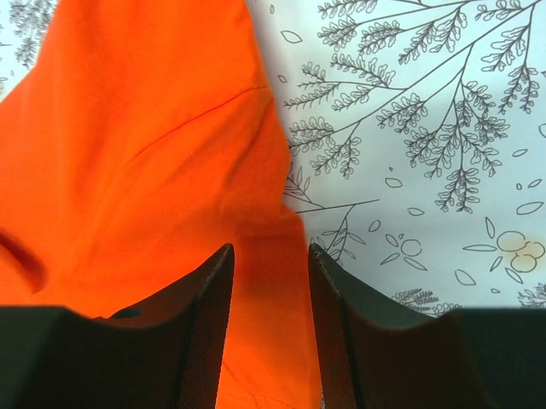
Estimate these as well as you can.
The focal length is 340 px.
Lining my fingers up with the orange t-shirt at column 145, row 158 takes a sideways move of 6 cm left.
The remaining forward travel before the fingers are even with the orange t-shirt is 4 cm.
